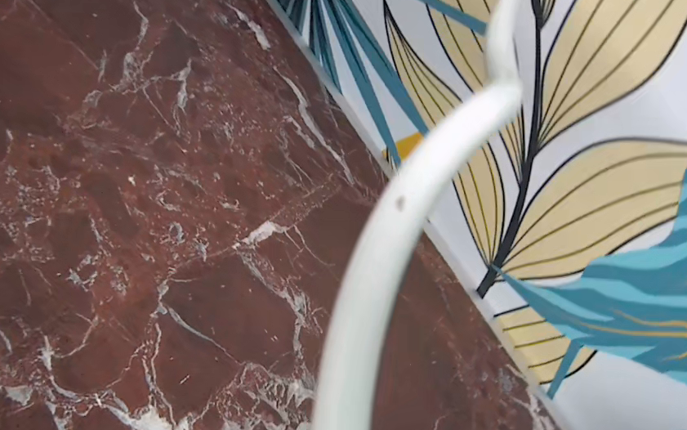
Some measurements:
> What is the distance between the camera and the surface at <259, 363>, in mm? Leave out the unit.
373
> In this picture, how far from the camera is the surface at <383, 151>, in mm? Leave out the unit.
586
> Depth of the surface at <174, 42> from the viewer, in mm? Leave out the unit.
489
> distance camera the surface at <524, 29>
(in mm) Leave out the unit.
471
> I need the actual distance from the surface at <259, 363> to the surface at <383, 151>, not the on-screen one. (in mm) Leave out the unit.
281
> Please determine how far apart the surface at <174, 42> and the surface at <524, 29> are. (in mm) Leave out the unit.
292
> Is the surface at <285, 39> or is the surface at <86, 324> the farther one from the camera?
surface at <285, 39>
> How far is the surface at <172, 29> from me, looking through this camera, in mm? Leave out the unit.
497
